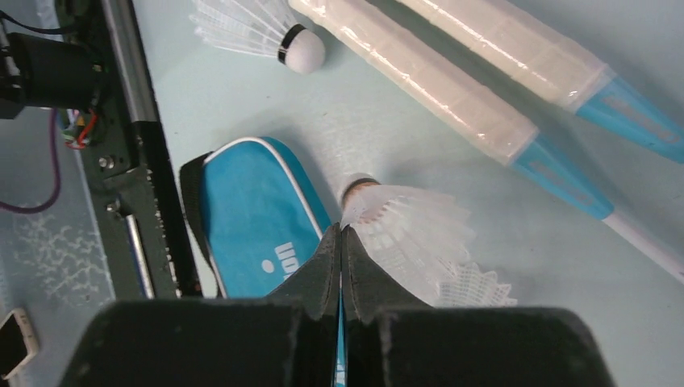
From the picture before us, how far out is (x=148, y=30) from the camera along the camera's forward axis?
315mm

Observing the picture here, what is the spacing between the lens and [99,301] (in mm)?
423

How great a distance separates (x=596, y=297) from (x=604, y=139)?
0.079 m

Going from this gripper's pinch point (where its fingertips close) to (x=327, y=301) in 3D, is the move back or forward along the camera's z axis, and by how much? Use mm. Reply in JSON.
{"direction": "back", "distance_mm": 74}

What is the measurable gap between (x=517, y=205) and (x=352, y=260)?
0.122 meters

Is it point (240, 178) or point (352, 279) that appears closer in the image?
point (352, 279)

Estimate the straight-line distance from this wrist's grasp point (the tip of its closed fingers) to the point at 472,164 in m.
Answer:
0.091

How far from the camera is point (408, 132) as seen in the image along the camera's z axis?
0.209m

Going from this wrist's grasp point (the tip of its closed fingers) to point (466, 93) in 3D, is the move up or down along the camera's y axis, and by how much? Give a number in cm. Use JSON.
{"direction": "up", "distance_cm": 6.6}

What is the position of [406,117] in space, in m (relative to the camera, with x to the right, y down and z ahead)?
(0.037, -0.046, 0.208)

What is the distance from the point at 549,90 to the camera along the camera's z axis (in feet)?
0.506

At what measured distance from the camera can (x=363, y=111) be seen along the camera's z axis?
22.2 cm

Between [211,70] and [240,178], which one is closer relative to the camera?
[240,178]

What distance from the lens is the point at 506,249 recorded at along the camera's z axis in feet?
0.627

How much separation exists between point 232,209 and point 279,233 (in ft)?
0.152

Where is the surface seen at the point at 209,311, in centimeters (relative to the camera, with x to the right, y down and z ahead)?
(-1.3, 1.1, 3.3)

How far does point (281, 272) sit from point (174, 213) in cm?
16.6

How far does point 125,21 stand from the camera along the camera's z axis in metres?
0.331

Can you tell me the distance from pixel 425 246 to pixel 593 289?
0.280 ft

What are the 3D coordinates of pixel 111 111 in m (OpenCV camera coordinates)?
(-0.232, -0.082, 0.342)

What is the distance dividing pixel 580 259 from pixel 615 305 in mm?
27

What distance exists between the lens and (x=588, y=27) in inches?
6.31

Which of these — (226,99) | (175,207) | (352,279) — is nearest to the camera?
(352,279)

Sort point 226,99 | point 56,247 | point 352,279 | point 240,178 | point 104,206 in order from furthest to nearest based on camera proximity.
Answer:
1. point 56,247
2. point 104,206
3. point 226,99
4. point 240,178
5. point 352,279

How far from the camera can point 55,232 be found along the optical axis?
457mm

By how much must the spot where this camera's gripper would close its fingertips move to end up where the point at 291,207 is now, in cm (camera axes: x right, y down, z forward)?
(-3.5, -0.7, 8.7)

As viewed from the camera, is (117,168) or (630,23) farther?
(117,168)
